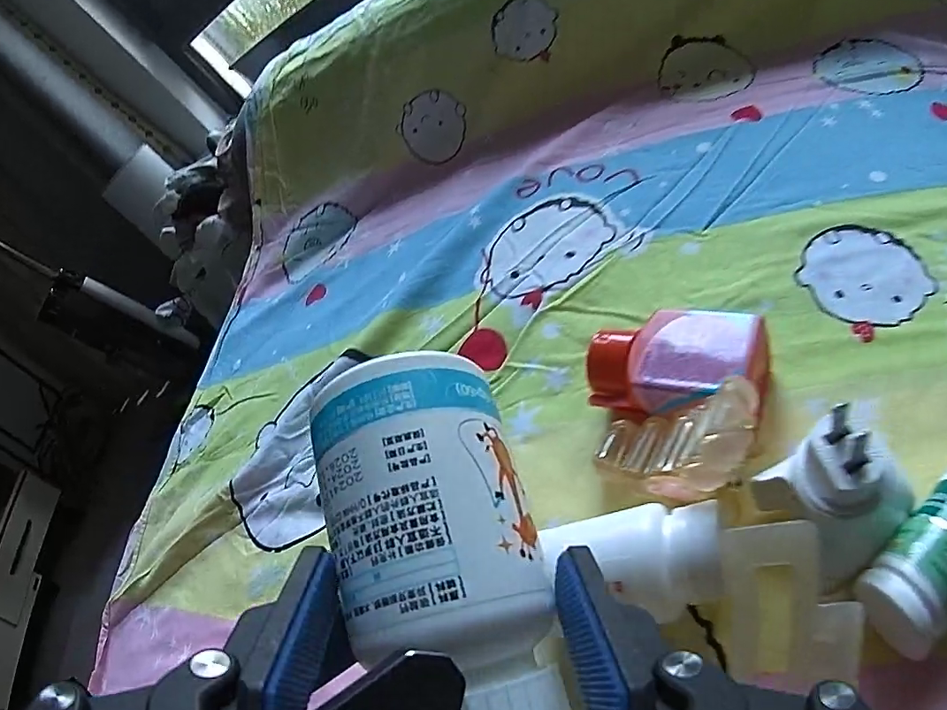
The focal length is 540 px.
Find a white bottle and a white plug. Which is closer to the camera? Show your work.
White bottle: at (431, 530), depth ≈ 11.1 cm
White plug: at (838, 481), depth ≈ 13.7 cm
Comparison: 11.1 < 13.7
Answer: white bottle
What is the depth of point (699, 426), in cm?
16.6
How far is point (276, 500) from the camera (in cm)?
38.1
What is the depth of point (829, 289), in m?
0.219
